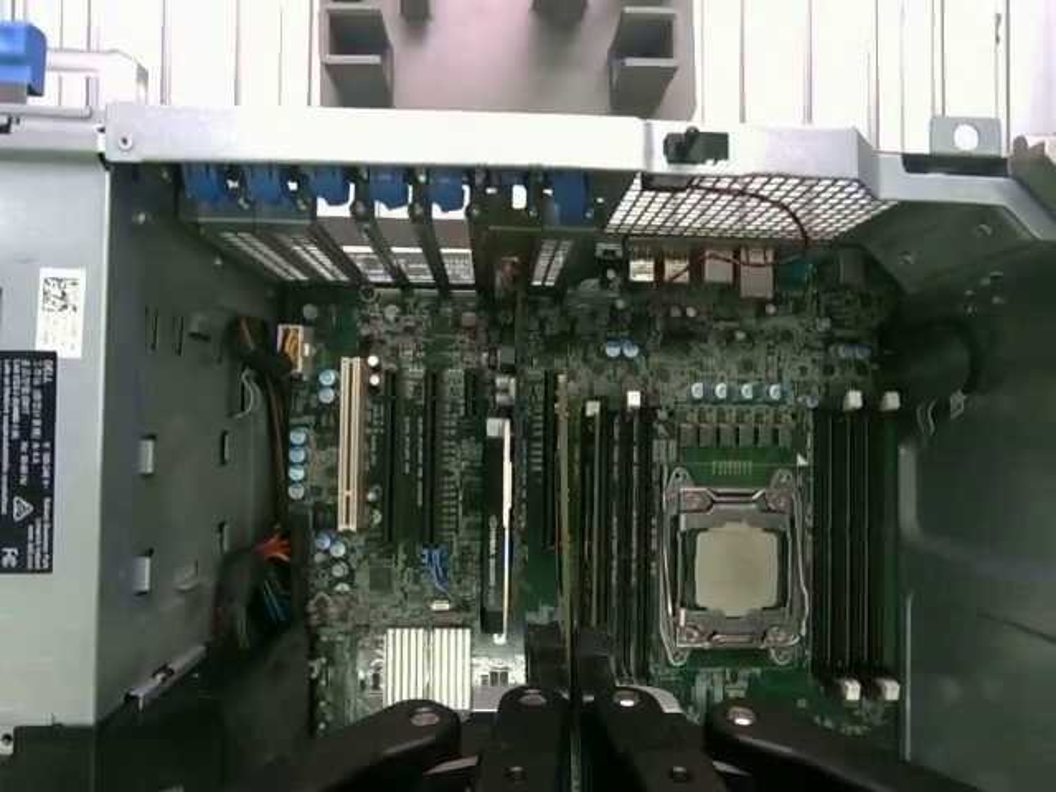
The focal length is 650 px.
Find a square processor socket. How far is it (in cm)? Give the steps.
Position in the image: (731, 584)
Opposite edges: (732, 489), (732, 647)
Size in the image = 647 - 489 = 158 px
True size ~ 8.2 cm
Depth = focal length * true size / size in the image = 650 * 8.2 / 158 = 33.7 cm
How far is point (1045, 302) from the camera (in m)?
0.25
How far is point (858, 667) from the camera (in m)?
0.34
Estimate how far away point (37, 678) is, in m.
0.18
